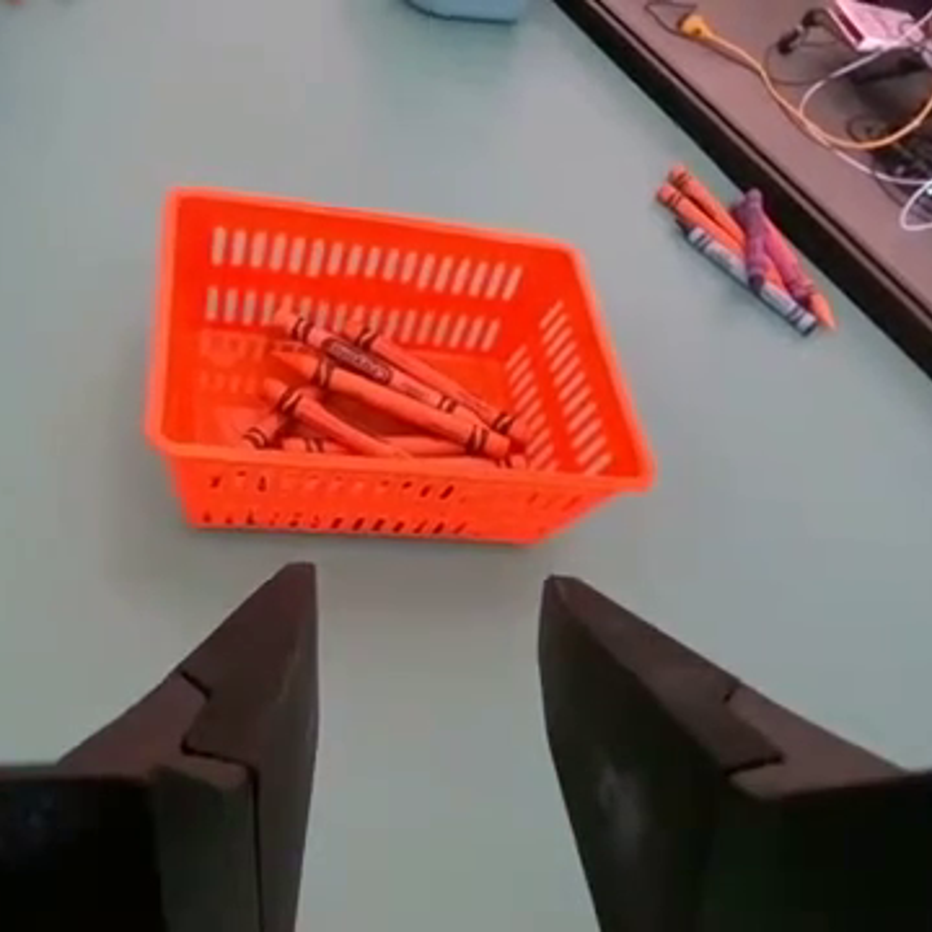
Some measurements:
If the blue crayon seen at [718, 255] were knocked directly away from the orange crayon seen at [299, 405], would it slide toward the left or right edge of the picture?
right
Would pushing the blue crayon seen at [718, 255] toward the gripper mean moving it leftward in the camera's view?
yes
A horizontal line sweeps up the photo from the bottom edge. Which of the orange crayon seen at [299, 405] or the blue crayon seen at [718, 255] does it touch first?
the orange crayon
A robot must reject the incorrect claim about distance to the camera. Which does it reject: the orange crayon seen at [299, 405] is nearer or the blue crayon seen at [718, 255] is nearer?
the blue crayon is nearer
